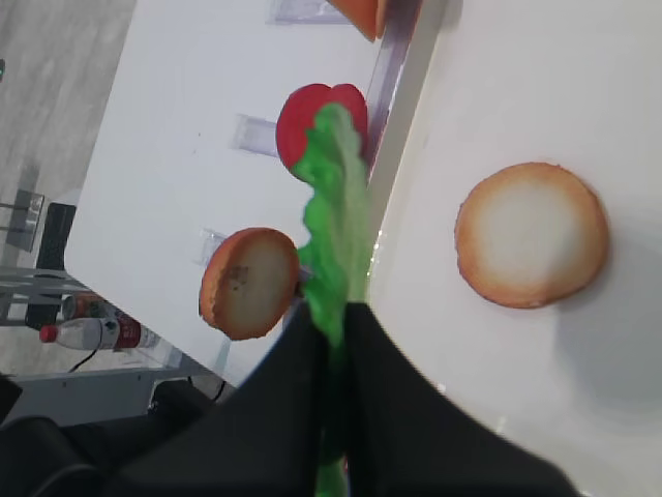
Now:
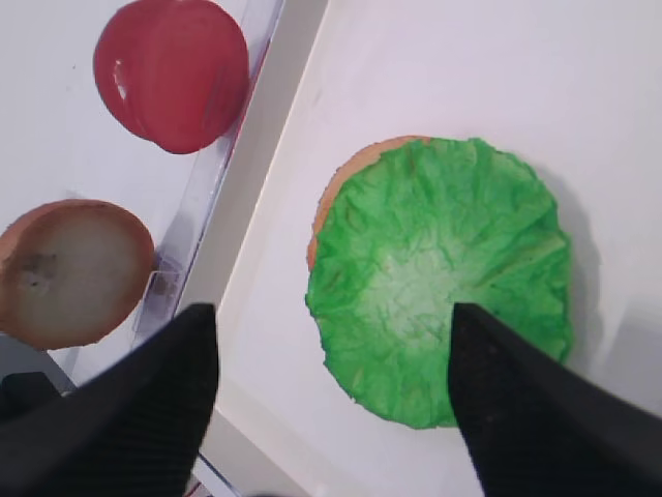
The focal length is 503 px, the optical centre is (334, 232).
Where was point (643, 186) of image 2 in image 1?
out of view
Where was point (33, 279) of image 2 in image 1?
[235, 284]
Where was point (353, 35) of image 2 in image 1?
[448, 99]
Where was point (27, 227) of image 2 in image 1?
[233, 246]
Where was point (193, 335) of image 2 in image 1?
on the gripper
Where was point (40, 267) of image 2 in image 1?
[239, 276]
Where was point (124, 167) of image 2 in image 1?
[257, 206]
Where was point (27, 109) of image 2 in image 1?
[154, 169]
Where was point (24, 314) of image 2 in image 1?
[229, 310]
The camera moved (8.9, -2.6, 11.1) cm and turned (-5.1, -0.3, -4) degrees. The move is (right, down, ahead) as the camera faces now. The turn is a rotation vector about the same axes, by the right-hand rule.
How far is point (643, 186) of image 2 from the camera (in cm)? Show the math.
In image 1: out of view, so can't triangulate
Depth by eye ~ 19.0 cm
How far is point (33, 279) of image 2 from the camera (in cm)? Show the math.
In image 1: (235, 284)
Lens distortion: small
With the camera's turn undone = (235, 284) rotated by (5.1, 0.3, 4) degrees = (236, 232)
Disparity in x = 236 - 33 = 203 px
Pixels from centre = 236 - 334 = -98 px
Depth = (focal length * move right - pixels from centre * move ahead) / disparity = (503 * 8.9 - (-98) * 11.1) / 203 = (4476.7 - (-1087.8)) / 203 = 5564.5 / 203 = 27.4 cm
